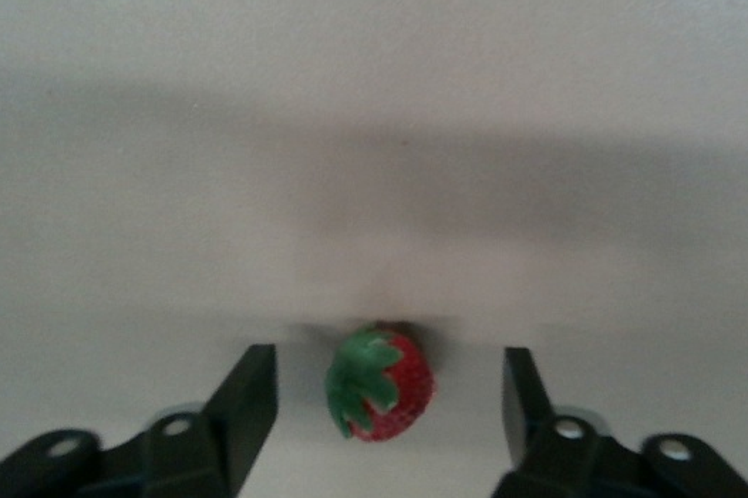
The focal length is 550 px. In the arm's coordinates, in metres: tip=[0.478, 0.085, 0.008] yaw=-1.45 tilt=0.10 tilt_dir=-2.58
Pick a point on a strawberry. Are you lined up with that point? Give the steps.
Strawberry: at (380, 386)
Where the gripper would land: (393, 371)
Gap right in the image ≈ -0.003 m
Gap up in the image ≈ 0.004 m
Image right, in the arm's axes = (cos(yaw), sin(yaw)) = (cos(-1.45), sin(-1.45)) = (0.121, -0.993)
Image up, in the arm's axes = (-sin(yaw), cos(yaw)) = (0.993, 0.121)
Move = gap right · image right + gap up · image up = -0.003 · (0.121, -0.993) + 0.004 · (0.993, 0.121) = (0.004, 0.003) m
New position = tip + move = (0.478, 0.085) + (0.004, 0.003) = (0.482, 0.088) m
Distance to move = √(0.004² + 0.003²) = 0.005 m
Lined up (within 0.02 m)? 0.005 < 0.02, so yes
